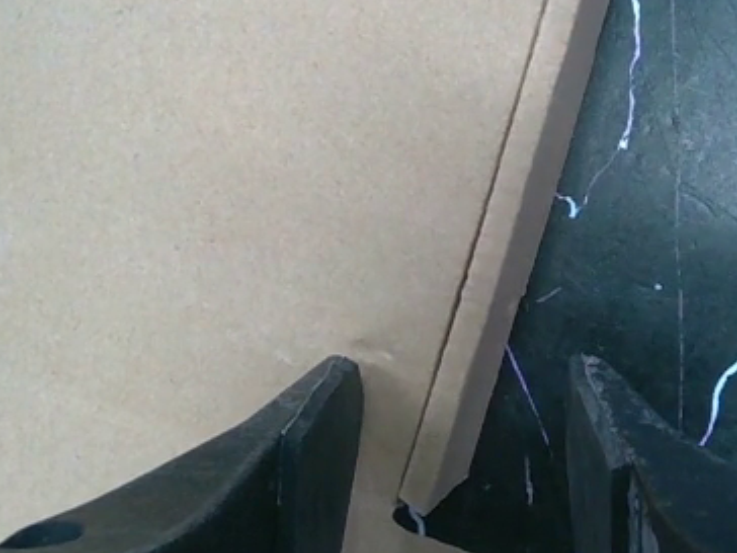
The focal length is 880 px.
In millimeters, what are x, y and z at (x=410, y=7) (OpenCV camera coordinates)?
(8, -47, 153)

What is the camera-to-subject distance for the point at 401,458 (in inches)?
6.06

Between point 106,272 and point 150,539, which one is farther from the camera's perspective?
point 106,272

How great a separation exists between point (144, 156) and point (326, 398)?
0.07 m

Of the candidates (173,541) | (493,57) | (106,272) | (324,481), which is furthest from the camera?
(106,272)

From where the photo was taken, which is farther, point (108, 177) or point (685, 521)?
point (108, 177)

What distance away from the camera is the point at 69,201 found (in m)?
0.17

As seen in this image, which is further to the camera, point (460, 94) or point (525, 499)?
point (525, 499)

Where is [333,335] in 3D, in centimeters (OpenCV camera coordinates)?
(-0.6, 1.0, 15.8)

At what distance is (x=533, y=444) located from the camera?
17.6 centimetres

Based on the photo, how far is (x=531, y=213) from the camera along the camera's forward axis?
15.7 cm

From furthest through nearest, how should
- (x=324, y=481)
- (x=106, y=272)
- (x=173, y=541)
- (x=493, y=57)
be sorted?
(x=106, y=272) → (x=493, y=57) → (x=324, y=481) → (x=173, y=541)

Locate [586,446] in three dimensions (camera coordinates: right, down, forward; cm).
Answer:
(2.9, 2.3, 11.4)

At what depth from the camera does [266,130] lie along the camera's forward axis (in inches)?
6.32

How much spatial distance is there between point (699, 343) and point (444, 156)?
0.202 ft

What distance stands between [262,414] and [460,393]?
0.152ft

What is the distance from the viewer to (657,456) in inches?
3.61

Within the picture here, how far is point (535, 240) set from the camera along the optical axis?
0.548 ft

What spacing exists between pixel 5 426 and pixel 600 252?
0.386 ft

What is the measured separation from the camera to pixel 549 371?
174mm

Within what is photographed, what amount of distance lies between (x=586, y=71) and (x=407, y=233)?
0.05 m

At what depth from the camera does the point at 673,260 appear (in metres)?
0.16

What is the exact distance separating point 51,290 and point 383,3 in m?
0.08
